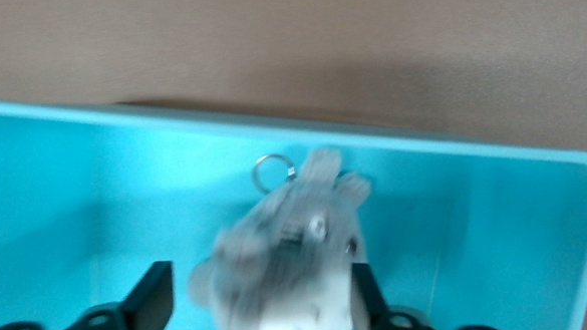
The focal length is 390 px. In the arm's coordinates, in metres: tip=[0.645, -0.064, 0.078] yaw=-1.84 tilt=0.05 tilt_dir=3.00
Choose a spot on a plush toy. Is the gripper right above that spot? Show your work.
Plush toy: pixel (292, 292)
Where the gripper would land: (260, 291)
Error right in the picture ~ 0.014 m
Error up in the picture ~ 0.003 m
Picture right, in the arm's axes = (cos(yaw), sin(yaw)) = (cos(-1.84), sin(-1.84)) = (-0.266, -0.964)
Picture up, in the arm's axes = (-sin(yaw), cos(yaw)) = (0.964, -0.266)
Move = error right * picture right + error up * picture up = 0.014 * (-0.266, -0.964) + 0.003 * (0.964, -0.266) = (-0.001, -0.014) m
Target = tip + move = (0.645, -0.064) + (-0.001, -0.014) = (0.644, -0.078) m
Length of the move = sqrt((-0.001)**2 + (-0.014)**2) = 0.014 m
Lined up (within 0.02 m)? 0.014 < 0.02, so yes
